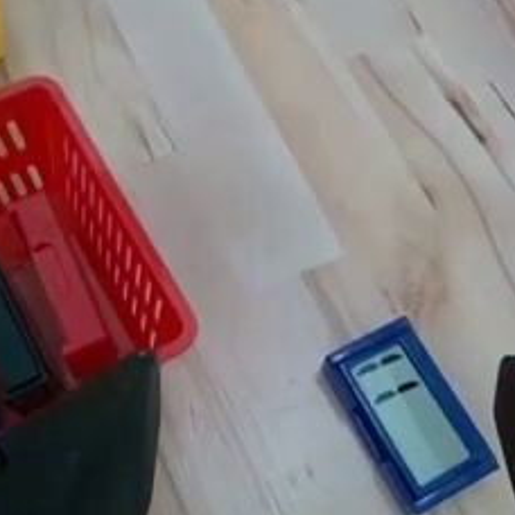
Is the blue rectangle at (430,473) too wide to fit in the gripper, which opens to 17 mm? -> yes
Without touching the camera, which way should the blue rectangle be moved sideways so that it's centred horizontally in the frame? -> left
